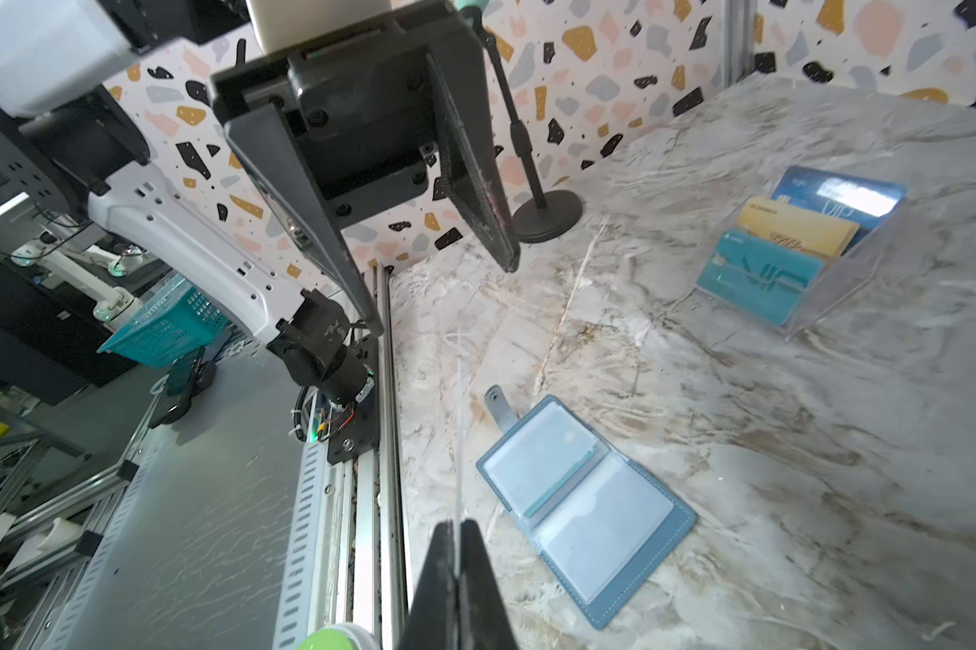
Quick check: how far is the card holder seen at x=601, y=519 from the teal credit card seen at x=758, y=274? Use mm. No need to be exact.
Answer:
Approximately 250 millimeters
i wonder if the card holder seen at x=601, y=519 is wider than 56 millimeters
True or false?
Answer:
True
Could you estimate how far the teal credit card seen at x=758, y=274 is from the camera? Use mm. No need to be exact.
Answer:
Approximately 342 millimeters
